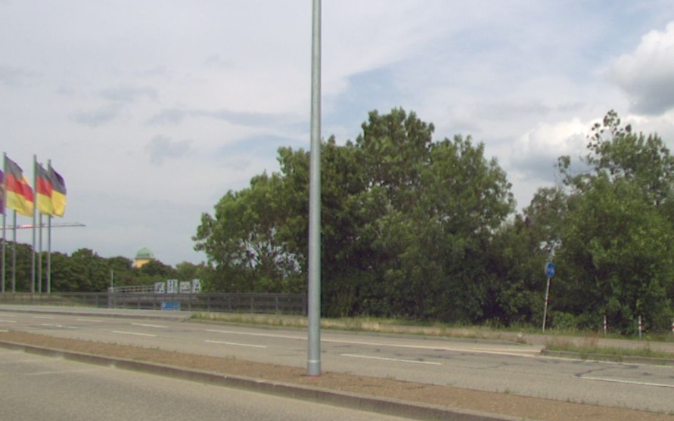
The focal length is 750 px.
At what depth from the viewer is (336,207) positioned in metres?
34.9

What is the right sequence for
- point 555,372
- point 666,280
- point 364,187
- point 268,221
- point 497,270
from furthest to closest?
point 268,221, point 364,187, point 497,270, point 666,280, point 555,372

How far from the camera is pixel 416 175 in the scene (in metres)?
33.7

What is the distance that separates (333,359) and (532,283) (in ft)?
67.4

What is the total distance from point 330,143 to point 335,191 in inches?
217

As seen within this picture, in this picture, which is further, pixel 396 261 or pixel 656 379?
pixel 396 261

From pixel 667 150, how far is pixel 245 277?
84.3ft

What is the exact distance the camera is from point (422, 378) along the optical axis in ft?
37.8

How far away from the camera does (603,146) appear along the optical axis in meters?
44.0

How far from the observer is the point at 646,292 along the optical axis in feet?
95.6

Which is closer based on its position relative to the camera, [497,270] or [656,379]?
[656,379]

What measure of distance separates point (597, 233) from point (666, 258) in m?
2.92

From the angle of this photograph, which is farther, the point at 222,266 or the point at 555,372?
the point at 222,266

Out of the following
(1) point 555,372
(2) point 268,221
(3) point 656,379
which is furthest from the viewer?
(2) point 268,221

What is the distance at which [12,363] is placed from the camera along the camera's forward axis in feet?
47.8

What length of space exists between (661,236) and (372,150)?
43.5ft

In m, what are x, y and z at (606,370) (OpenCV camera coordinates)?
(4.93, 2.83, 13.15)

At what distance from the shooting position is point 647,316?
29200 millimetres

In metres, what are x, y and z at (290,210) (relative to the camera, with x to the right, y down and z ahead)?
(-2.30, 0.01, 39.72)

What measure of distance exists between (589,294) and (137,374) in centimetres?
2283

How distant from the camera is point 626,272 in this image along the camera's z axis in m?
29.1

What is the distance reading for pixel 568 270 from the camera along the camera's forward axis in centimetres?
3315

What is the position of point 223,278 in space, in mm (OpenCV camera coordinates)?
(-6406, 3857, 44642)
